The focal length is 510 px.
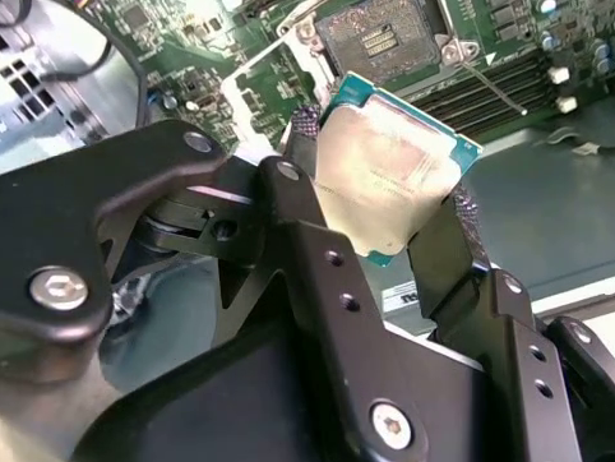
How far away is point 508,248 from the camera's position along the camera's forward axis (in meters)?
0.249

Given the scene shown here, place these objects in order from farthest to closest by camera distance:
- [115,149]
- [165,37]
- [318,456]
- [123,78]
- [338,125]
[123,78] → [165,37] → [338,125] → [115,149] → [318,456]

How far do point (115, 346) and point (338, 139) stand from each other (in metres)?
0.273

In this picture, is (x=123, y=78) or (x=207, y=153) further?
(x=123, y=78)

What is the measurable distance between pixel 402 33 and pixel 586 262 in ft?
0.521

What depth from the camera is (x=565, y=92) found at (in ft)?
0.924

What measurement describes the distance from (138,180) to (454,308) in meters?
0.080

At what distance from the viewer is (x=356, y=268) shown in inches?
3.41

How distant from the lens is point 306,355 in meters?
0.073

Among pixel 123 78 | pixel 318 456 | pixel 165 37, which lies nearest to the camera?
pixel 318 456

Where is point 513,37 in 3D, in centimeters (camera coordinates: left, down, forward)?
(-11.9, -11.1, 28.1)

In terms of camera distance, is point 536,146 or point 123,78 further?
point 123,78

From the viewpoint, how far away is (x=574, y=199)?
0.252 m

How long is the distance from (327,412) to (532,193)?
0.245m

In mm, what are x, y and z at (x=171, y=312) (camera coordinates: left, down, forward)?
(93, 55, 356)

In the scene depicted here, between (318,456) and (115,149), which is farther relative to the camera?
(115,149)

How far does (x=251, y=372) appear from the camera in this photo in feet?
0.224

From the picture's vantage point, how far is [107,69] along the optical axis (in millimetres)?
327

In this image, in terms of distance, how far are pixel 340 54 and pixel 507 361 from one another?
0.241 m

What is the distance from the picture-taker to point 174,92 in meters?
0.319

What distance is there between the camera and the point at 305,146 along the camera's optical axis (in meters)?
0.128

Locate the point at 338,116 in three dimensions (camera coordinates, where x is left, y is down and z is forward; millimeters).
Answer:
(-8, -30, 134)

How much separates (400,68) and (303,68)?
5.7cm
